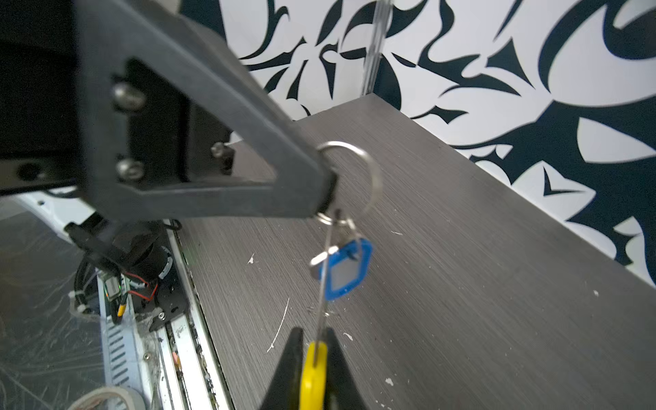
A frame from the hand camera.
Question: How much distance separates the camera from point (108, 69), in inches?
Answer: 2.5 inches

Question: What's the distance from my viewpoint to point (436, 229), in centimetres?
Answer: 48.1 centimetres

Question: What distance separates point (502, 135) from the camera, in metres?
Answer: 0.564 metres

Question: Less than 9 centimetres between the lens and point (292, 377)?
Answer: yes

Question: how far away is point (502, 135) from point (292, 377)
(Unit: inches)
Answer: 28.3 inches

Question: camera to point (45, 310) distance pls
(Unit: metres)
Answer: 0.353 metres

